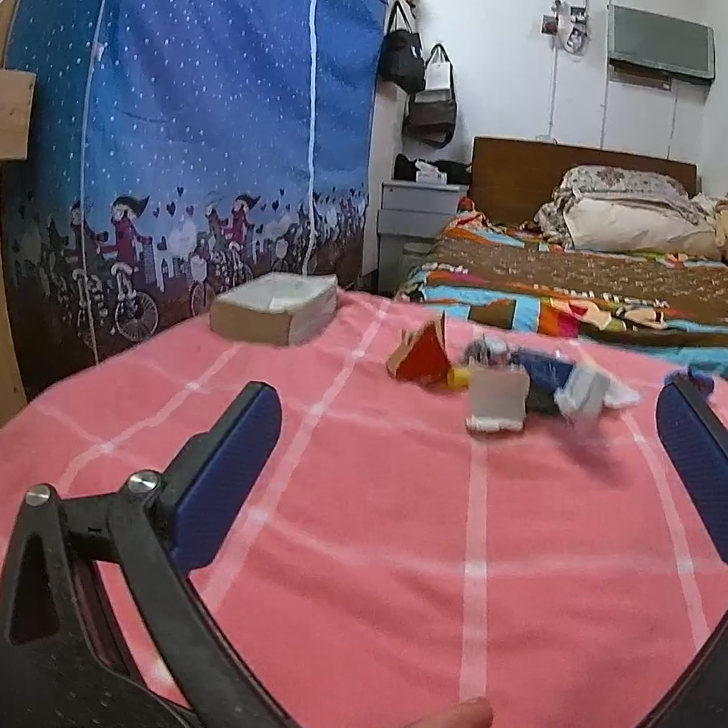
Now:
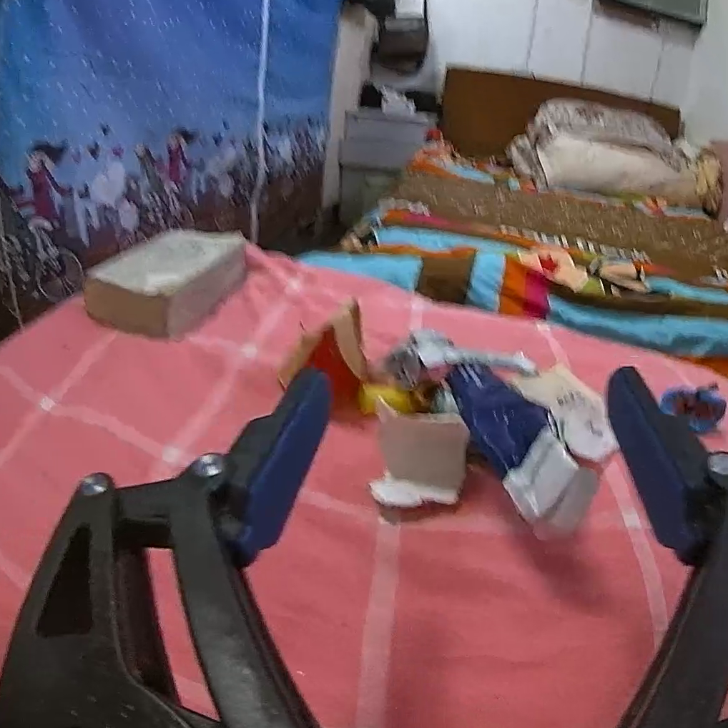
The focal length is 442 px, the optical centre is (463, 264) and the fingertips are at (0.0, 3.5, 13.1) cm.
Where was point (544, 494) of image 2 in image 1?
[578, 396]
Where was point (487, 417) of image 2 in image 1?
[540, 370]
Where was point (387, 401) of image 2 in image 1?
[472, 368]
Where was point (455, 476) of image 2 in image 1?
[520, 415]
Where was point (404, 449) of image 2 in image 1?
[486, 395]
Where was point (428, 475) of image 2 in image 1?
[501, 413]
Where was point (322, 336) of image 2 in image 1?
[424, 330]
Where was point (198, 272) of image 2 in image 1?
[309, 298]
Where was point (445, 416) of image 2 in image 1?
[514, 369]
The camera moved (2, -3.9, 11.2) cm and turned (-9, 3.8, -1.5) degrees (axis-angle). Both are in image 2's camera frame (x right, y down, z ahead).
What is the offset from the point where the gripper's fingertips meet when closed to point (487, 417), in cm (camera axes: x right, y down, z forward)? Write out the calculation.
Same point in image 1: (540, 370)
Lens distortion: small
With the camera's turn undone = (540, 370) rotated by (9, -3.8, 1.5) degrees = (507, 300)
Disparity in y = 300 - 417 = -117 px
Pixels from centre = 300 - 264 = 36 px
Depth = (focal length * move down - pixels from centre * move ahead) / disparity = (442 * (-3.9) - 36 * 11.2) / (-117) = (-1723.8 - 403.2) / (-117) = -2127 / (-117) = 18.2 cm
Right of the camera ≈ 1.0 cm
Down from the camera ≈ 6.6 cm
Offset = (right, down, depth) - fingertips = (1.0, 6.6, 18.2) - (0.0, 3.5, 13.1) = (1.0, 3.1, 5.1) cm
Would closing now pinch that exact spot? no
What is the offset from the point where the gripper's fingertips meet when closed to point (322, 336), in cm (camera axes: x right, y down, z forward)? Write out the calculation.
Same point in image 1: (424, 330)
Lens distortion: small
With the camera's turn undone = (424, 330) rotated by (9, -3.8, 1.5) degrees = (394, 259)
Disparity in y = 259 - 336 = -77 px
Pixels from centre = 259 - 264 = -5 px
Depth = (focal length * move down - pixels from centre * move ahead) / disparity = (442 * (-3.9) - (-5) * 11.2) / (-77) = (-1723.8 - (-56)) / (-77) = -1667.8 / (-77) = 21.7 cm
Right of the camera ≈ -7.2 cm
Down from the camera ≈ 3.7 cm
Offset = (right, down, depth) - fingertips = (-7.2, 3.7, 21.7) - (0.0, 3.5, 13.1) = (-7.2, 0.2, 8.6) cm
Would closing now pinch that exact spot? no
